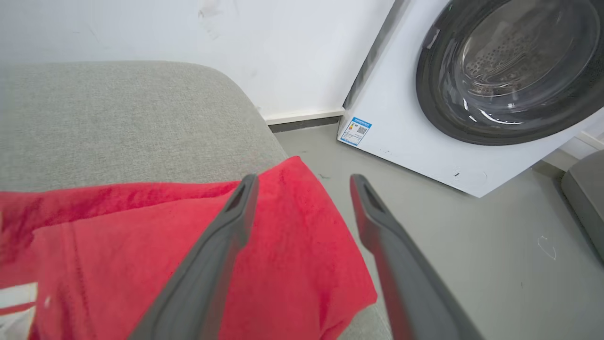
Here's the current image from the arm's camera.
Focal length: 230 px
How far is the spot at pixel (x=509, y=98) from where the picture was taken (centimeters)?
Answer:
About 66.5 cm from the camera.
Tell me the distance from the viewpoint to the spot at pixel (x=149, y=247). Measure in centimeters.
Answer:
It's 13.0 cm away.
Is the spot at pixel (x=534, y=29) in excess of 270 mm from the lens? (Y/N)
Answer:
Y
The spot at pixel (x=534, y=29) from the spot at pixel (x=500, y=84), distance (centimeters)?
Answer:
~15.4 cm
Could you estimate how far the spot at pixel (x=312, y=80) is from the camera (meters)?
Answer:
Roughly 0.729 m.
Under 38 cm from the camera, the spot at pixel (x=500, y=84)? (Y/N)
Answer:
N
